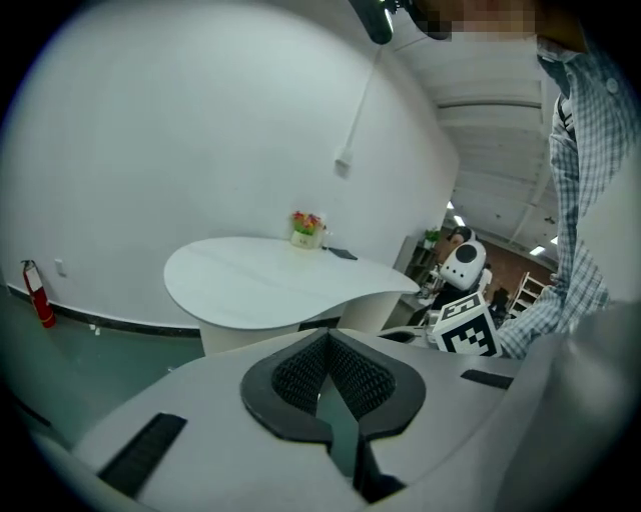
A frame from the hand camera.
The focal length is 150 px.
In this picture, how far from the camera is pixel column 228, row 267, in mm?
400 millimetres from the camera.

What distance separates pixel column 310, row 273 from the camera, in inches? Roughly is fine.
Its depth is about 22 inches.

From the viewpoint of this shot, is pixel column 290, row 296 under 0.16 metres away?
Nope

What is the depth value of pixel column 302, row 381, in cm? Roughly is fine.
Close to 7 centimetres.

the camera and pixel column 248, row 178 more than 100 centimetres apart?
Nope

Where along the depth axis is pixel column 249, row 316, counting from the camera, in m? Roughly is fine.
Estimated at 0.27 metres.

